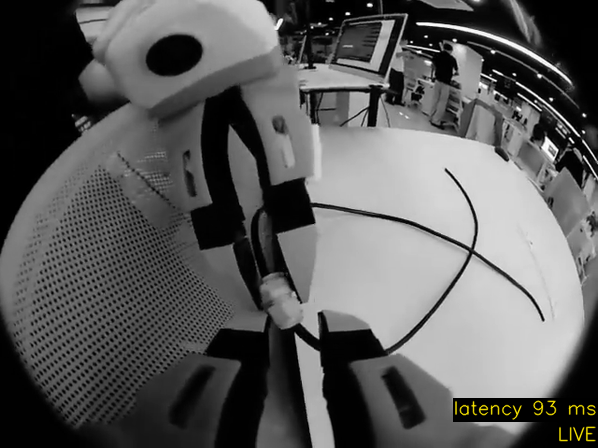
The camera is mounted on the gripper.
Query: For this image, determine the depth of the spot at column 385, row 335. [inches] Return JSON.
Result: {"estimate_in": 7.1}
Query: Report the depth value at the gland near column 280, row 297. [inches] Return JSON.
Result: {"estimate_in": 3.9}
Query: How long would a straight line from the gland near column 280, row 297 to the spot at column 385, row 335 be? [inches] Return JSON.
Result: {"estimate_in": 6.1}
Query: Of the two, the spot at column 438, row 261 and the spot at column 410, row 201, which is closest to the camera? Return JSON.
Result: {"estimate": "spot at column 438, row 261"}
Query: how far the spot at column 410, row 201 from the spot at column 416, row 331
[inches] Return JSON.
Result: {"estimate_in": 8.8}
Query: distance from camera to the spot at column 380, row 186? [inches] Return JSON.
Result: {"estimate_in": 13.3}
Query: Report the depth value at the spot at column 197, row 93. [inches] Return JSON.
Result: {"estimate_in": 2.7}
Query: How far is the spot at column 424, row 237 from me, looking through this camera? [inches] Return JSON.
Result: {"estimate_in": 10.3}
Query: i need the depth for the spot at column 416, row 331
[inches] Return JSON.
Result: {"estimate_in": 7.0}
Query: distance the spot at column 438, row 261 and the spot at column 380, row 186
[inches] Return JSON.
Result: {"estimate_in": 6.8}
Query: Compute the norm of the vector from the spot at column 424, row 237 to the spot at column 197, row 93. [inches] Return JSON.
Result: {"estimate_in": 12.5}
